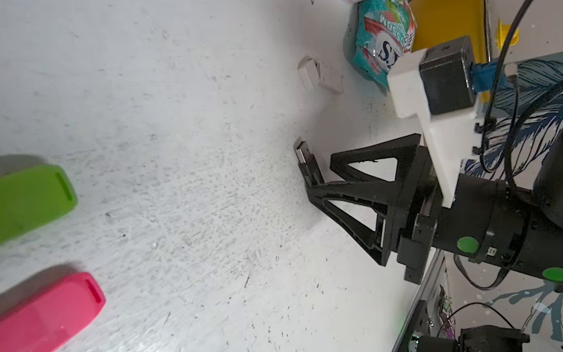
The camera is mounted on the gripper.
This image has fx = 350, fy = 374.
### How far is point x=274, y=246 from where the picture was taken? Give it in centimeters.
~24.5 cm

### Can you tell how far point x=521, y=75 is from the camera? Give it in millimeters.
~551 mm

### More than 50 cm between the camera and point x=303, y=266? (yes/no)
no

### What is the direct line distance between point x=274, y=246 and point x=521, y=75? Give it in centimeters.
~55.0 cm

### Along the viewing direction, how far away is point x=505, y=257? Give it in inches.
~8.6 in

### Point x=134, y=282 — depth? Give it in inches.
~6.5 in

